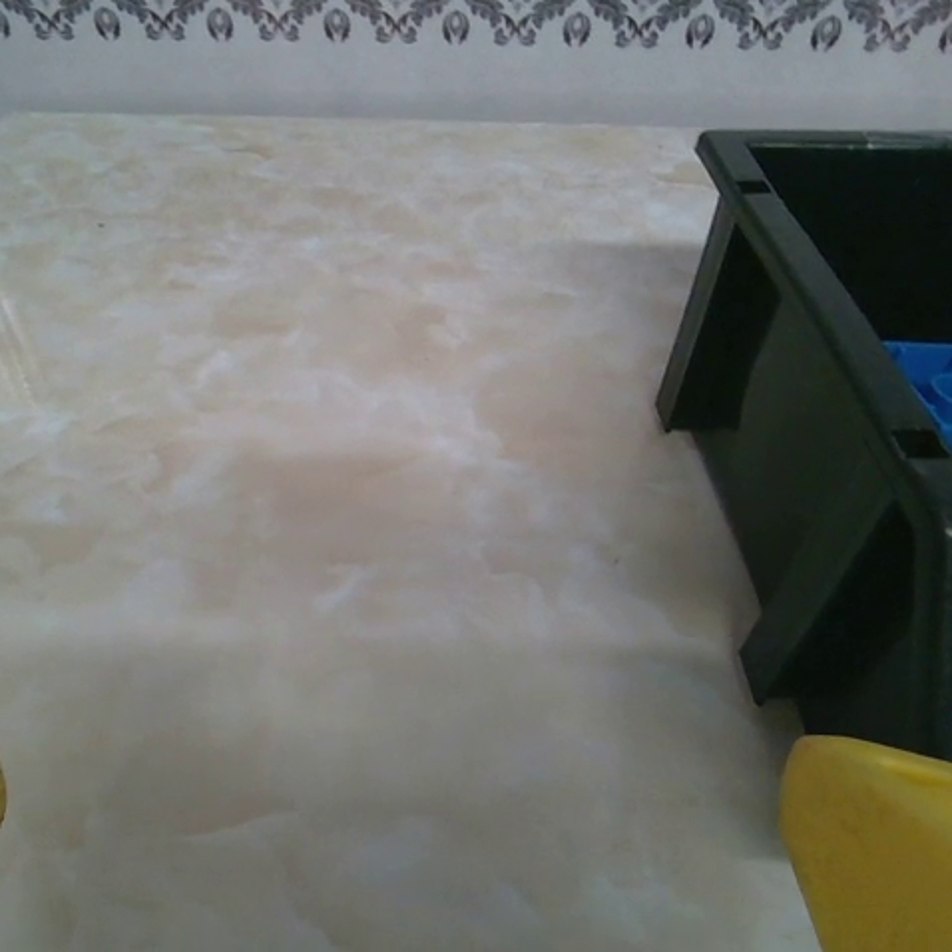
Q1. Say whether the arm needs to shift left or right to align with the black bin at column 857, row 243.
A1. Right.

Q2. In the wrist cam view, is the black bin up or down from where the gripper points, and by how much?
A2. Up: 3.7 centimeters.

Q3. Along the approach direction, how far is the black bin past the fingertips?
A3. Approx. 15.9 centimeters.

